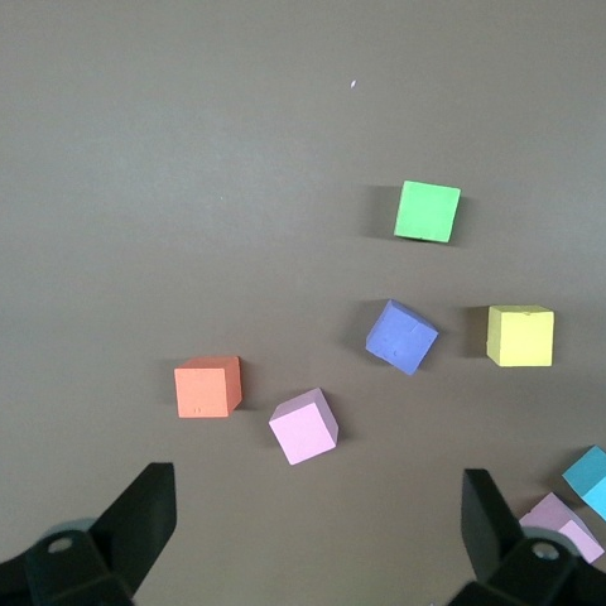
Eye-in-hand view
(1) Which way do you tap the pink block at (302, 422), right or left in this view, to open the gap between it and the yellow cube at (520, 328)? Return JSON.
Solution: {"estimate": "left"}
(2) As the camera sees it, are both 'the gripper isn't left of the pink block at (302, 422)' and 'the pink block at (302, 422) isn't right of the gripper' true? Return JSON.
Solution: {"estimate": "yes"}
(3) If a robot told to pick up whichever of the blue block at (400, 340) or the yellow cube at (520, 328) is on the left grabbed the wrong one, which did it grab? Return JSON.
Solution: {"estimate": "the yellow cube"}
